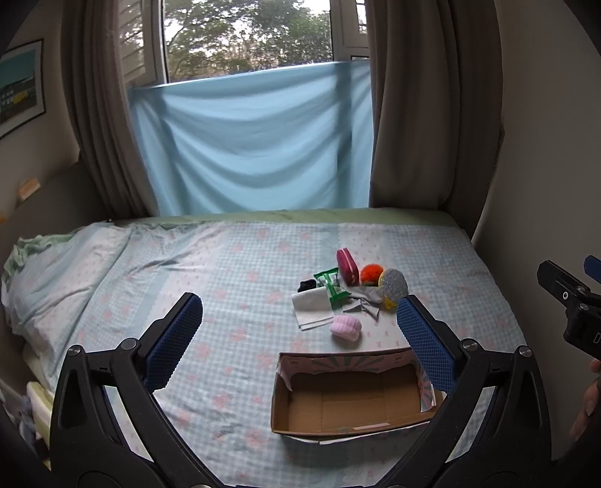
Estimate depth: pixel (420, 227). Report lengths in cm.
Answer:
Approximately 83.9 cm
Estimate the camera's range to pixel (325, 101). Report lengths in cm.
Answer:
Approximately 92.2 cm
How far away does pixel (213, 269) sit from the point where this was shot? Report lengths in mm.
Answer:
Approximately 747 mm
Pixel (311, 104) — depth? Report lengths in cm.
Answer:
Approximately 93.2 cm
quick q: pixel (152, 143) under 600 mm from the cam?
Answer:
No
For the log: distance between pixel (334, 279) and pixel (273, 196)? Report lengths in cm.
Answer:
Approximately 70.3 cm
